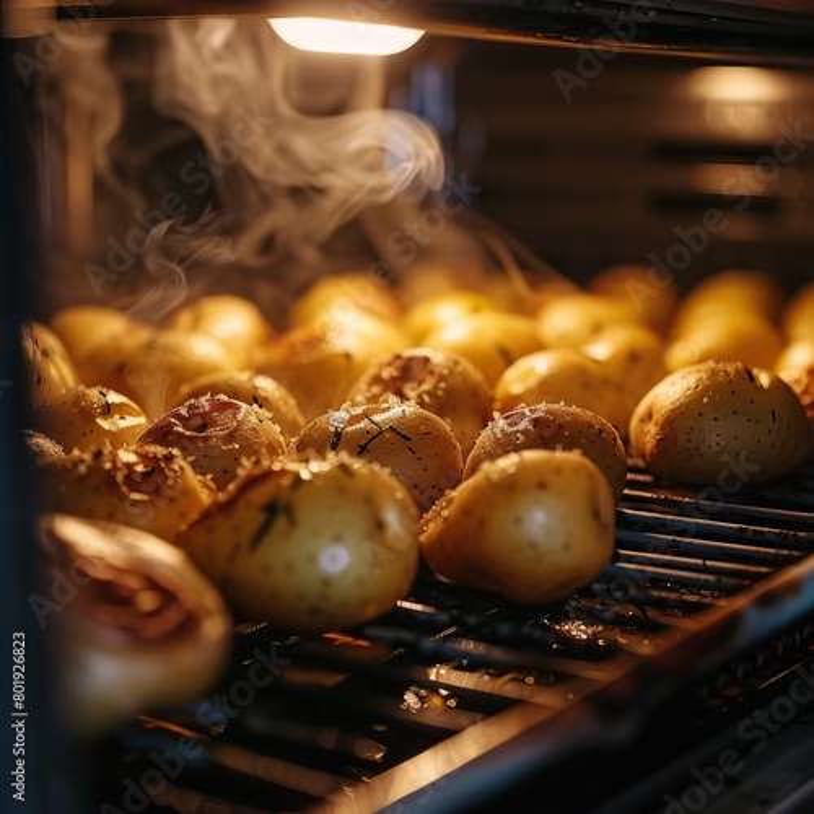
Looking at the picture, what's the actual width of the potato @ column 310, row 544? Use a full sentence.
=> The breadth of the potato @ column 310, row 544 is about 0.047 m.
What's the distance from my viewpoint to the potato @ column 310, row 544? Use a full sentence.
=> Looking through the camera, the potato @ column 310, row 544 is about 0.538 m away.
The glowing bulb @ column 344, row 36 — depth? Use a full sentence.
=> Along the camera's viewing axis, the glowing bulb @ column 344, row 36 is 0.752 m out.
